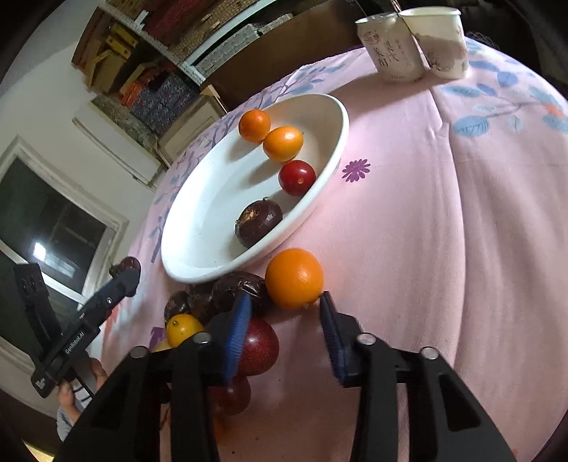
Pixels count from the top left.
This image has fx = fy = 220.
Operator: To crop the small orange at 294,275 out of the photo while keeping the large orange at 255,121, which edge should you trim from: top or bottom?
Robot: bottom
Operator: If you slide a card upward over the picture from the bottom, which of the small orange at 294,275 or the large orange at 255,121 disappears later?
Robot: the large orange
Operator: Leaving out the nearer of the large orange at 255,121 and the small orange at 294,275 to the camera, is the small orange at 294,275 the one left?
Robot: no
